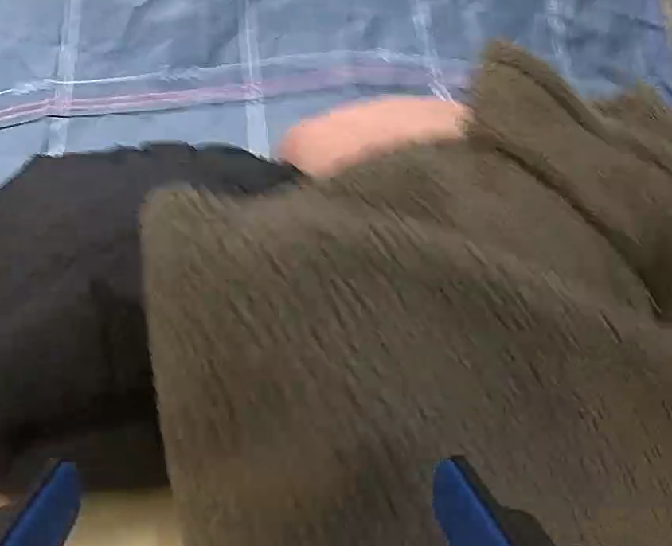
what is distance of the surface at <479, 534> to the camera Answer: 86 millimetres
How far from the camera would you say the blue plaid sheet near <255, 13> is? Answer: 715 millimetres
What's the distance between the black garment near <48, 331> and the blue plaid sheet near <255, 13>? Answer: 707 millimetres
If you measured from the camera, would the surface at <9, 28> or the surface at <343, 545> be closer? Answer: the surface at <343, 545>
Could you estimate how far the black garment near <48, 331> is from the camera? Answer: 171 millimetres
